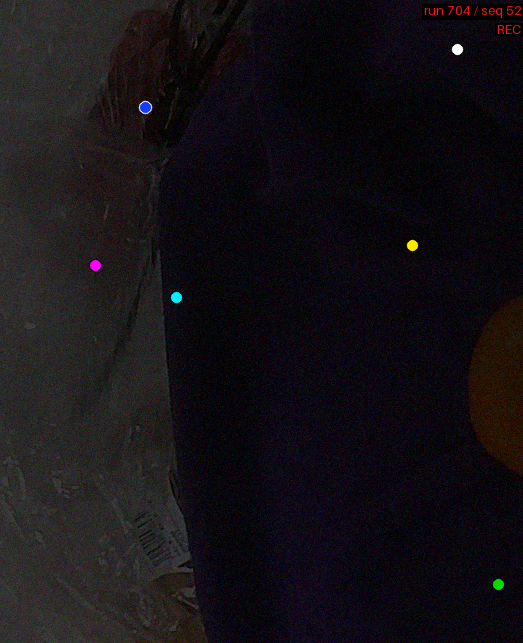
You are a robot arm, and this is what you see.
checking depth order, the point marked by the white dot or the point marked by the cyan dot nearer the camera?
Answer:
the point marked by the white dot
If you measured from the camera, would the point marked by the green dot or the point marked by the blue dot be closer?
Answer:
the point marked by the green dot
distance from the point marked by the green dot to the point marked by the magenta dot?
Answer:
18 cm
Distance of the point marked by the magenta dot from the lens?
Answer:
22 cm
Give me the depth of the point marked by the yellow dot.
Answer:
15 cm
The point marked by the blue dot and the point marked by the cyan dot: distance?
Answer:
10 cm
